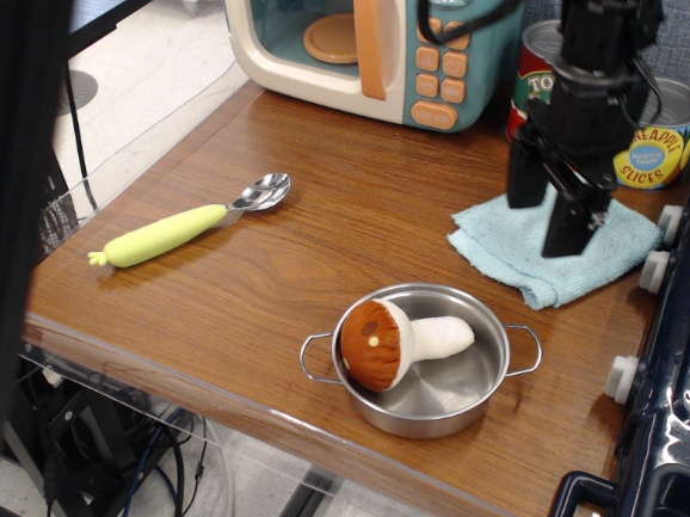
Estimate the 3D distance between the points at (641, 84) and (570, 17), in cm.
5.6
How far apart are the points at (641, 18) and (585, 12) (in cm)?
2.8
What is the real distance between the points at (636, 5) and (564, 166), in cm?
10.3
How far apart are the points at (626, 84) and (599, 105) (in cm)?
1.7
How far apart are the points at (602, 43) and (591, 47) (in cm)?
0.6
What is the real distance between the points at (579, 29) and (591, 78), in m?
0.026
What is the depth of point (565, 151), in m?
0.412
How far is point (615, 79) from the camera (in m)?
0.385
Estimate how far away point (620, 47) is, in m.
0.382
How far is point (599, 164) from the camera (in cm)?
40.3
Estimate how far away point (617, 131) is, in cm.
41.5
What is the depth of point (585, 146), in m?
0.415
